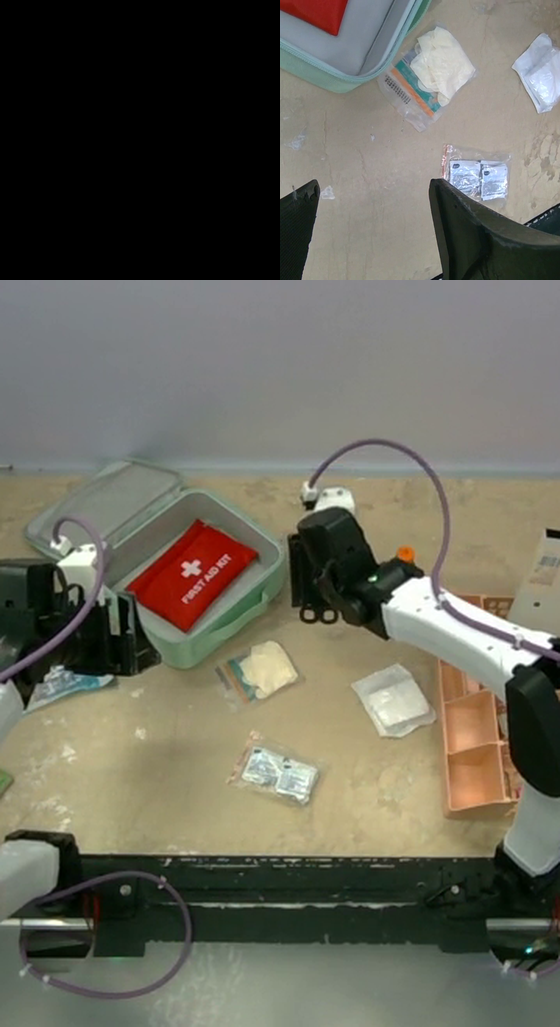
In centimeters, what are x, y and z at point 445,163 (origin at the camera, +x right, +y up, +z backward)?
(3.5, -3.3, -36.1)

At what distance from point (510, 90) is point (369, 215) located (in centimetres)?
28.6

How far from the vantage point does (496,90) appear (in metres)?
0.397

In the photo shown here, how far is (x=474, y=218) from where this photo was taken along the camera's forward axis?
0.094 meters

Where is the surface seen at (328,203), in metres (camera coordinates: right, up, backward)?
(-0.108, -0.075, -0.285)

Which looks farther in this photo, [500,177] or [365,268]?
[500,177]

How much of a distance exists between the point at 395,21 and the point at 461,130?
0.183 metres

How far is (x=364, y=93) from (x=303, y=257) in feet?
0.701

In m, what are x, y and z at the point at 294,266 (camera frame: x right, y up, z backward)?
(-0.055, -0.056, -0.104)

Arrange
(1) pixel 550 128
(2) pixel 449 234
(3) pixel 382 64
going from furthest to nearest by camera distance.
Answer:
1. (1) pixel 550 128
2. (3) pixel 382 64
3. (2) pixel 449 234

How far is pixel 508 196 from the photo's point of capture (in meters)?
0.427

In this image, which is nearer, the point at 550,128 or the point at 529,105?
the point at 529,105

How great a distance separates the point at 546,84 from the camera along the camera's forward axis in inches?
16.84

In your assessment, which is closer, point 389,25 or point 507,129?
point 389,25

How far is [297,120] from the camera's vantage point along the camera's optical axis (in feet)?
0.859

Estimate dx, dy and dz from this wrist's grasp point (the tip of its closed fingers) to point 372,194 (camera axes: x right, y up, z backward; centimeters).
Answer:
(-3.7, -4.2, -16.5)

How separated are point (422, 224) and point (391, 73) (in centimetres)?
20.8

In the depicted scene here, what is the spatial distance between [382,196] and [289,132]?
13.8 cm

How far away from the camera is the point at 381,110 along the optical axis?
30.9cm

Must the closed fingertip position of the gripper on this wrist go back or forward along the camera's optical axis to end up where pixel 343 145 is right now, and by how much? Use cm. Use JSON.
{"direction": "forward", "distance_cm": 14.3}

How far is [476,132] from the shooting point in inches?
15.11

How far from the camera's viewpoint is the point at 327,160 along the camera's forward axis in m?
0.281

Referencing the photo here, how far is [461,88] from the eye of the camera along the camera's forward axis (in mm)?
365

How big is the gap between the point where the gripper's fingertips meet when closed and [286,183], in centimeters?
16.9

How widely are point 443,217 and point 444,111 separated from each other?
0.235 meters

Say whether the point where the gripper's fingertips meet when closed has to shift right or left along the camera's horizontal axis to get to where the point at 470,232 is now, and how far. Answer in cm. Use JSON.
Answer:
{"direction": "right", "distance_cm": 4.3}

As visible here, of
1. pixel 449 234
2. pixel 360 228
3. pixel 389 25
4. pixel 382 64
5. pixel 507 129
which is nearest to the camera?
pixel 449 234
